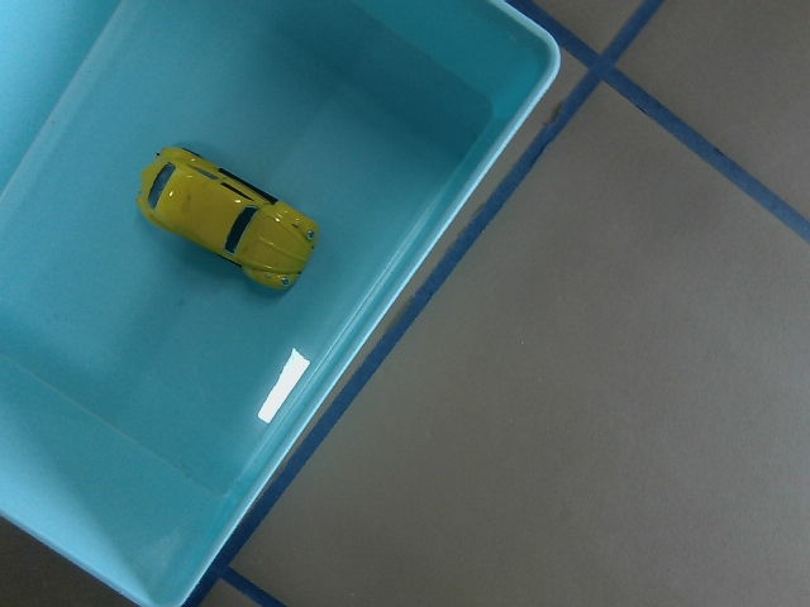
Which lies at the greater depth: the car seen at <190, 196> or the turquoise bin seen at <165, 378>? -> My answer is the turquoise bin.
